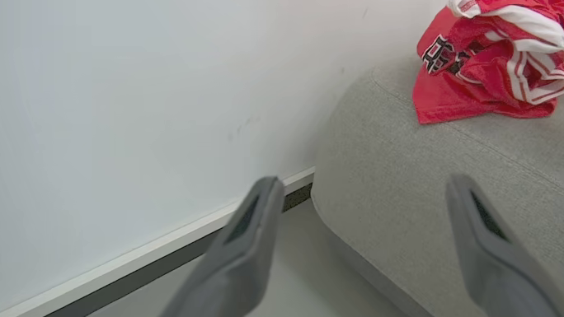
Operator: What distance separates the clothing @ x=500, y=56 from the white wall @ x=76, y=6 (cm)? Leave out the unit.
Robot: 39.2
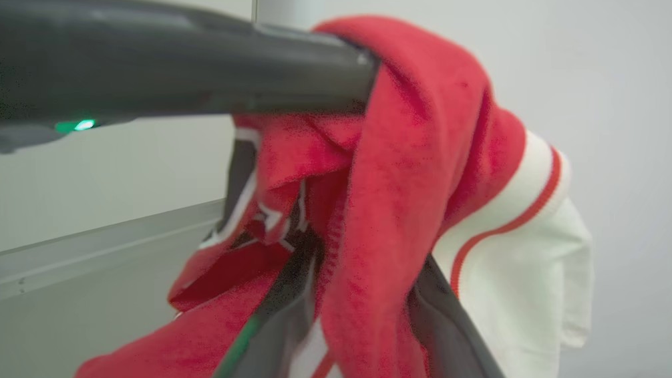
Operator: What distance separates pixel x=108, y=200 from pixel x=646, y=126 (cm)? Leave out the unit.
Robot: 94.8
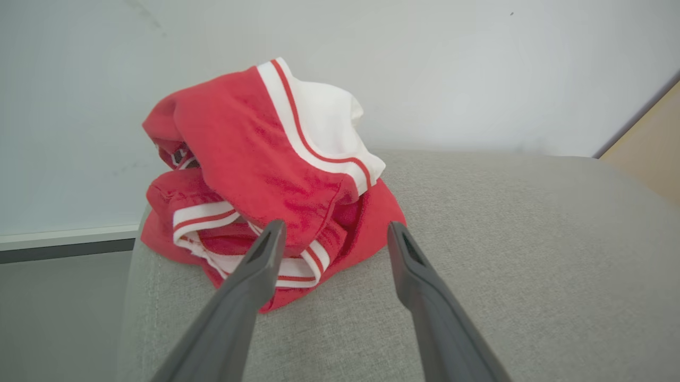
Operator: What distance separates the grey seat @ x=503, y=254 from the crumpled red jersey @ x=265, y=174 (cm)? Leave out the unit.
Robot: 22.3
